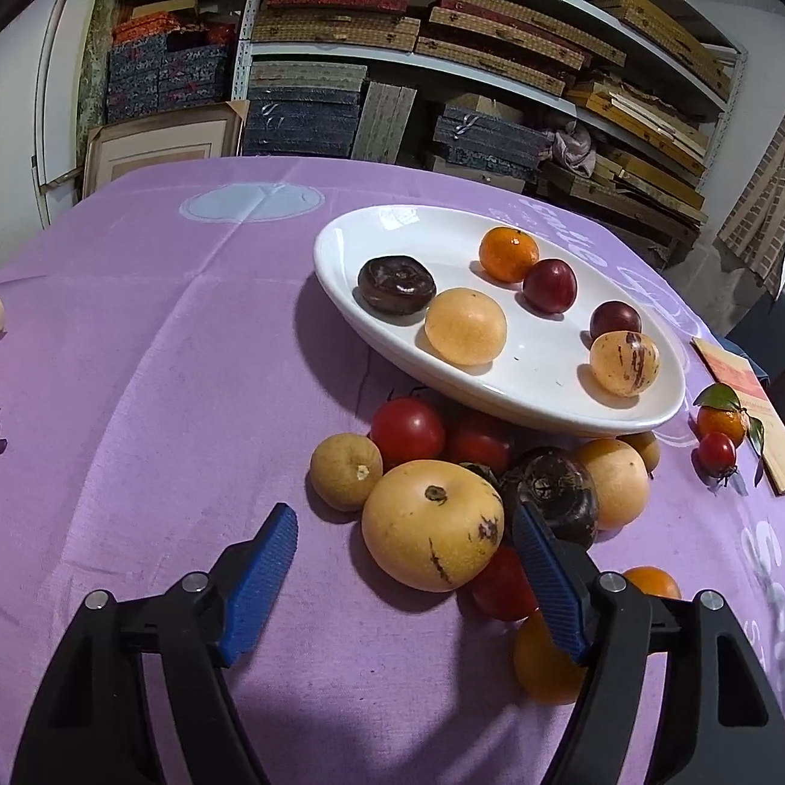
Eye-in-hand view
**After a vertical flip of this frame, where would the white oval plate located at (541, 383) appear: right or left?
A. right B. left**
A

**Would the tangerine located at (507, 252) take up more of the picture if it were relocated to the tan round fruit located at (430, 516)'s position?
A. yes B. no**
A

